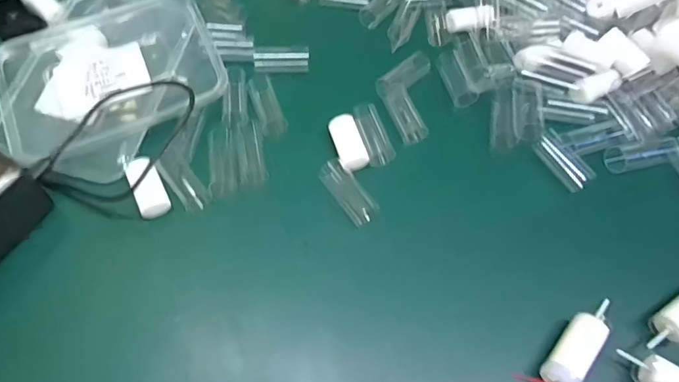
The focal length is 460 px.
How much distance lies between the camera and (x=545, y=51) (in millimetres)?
411

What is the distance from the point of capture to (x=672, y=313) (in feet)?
1.034

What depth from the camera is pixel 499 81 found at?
0.414 m

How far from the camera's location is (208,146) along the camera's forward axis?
13.77 inches

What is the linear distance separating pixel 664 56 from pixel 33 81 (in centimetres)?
51.7

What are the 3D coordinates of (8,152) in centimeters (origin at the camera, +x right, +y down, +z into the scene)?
(-24.8, -2.9, 32.7)

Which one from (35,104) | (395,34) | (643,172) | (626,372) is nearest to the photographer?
(626,372)

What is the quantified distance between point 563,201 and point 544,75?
0.116 metres

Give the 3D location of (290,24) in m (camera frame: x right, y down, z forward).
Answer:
(-0.049, -0.162, 0.446)

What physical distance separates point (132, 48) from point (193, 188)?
0.455 ft

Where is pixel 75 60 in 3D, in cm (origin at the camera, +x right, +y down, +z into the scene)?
(-21.9, -10.8, 36.6)

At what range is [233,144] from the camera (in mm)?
353

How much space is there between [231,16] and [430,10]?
0.192m

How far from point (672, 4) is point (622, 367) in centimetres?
30.4

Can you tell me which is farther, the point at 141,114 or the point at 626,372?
the point at 141,114

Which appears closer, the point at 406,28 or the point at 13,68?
the point at 13,68

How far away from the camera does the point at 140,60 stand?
363 millimetres

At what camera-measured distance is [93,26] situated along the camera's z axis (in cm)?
39.1

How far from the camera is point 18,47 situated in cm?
36.9

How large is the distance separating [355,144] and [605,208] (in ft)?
0.634

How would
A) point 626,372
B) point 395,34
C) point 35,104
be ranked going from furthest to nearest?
point 395,34, point 35,104, point 626,372

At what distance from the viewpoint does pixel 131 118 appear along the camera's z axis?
0.354m

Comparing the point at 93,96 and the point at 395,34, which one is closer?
the point at 93,96
